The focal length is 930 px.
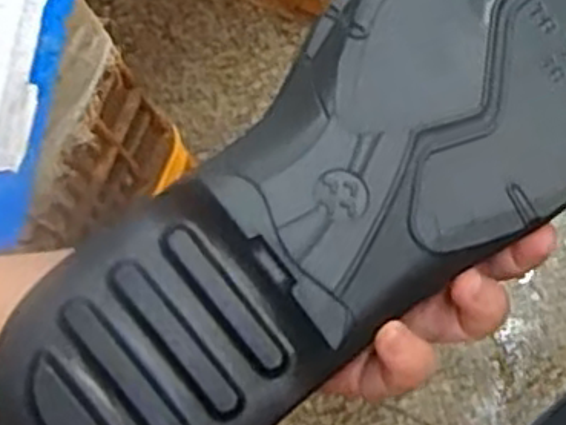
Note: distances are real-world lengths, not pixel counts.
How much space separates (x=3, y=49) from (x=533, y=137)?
0.422 metres

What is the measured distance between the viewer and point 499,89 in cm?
29.9

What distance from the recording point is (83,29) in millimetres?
779

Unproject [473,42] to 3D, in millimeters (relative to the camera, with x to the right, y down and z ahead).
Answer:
(63, -56, 300)

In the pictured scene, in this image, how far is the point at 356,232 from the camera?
287mm

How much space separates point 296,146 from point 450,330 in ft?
0.301

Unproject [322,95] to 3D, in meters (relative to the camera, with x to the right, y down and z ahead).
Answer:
(0.013, -0.037, 0.296)

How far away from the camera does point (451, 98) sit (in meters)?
0.296

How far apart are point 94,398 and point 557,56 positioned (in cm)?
18.3

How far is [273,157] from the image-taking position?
0.949ft

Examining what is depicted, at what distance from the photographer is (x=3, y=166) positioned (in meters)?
0.600

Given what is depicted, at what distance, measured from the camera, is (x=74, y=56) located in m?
0.771

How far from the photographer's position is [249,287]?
0.288 metres

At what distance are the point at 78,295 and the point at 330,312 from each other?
7.4 centimetres

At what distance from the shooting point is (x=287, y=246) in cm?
28.4

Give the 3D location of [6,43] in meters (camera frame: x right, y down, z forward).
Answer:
(-0.169, -0.106, 0.626)
